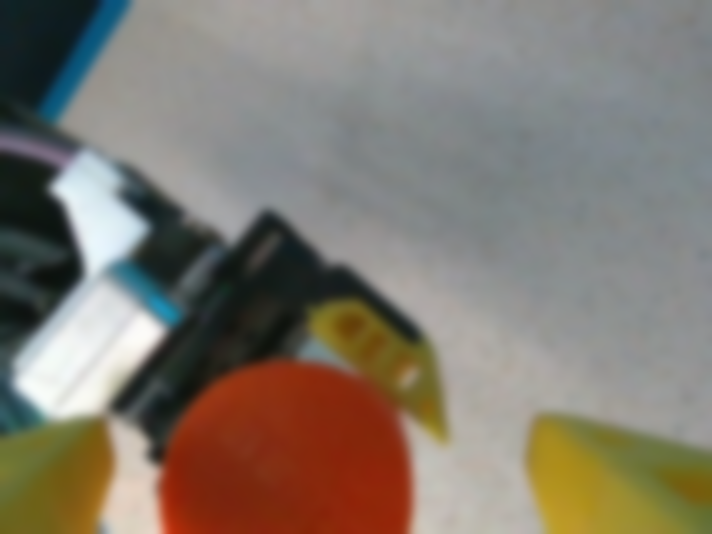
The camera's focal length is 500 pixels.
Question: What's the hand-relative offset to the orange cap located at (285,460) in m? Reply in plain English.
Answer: In gripper coordinates, the offset from the fingertips to the orange cap located at (285,460) is 0.006 m to the left, 0.005 m down and 0.000 m back.

